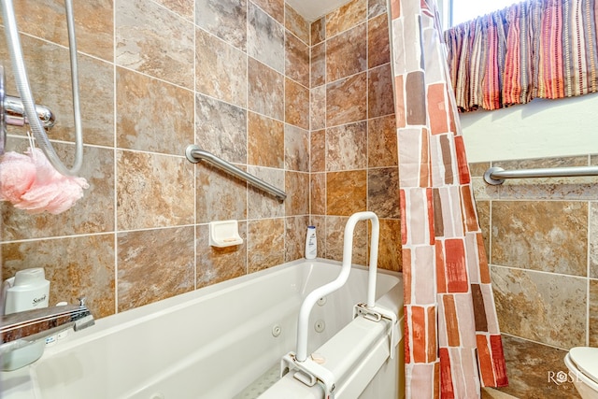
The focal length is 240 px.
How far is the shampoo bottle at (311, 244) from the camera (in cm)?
146.9
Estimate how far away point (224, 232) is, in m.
1.054
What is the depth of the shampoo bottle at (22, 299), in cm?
54.8
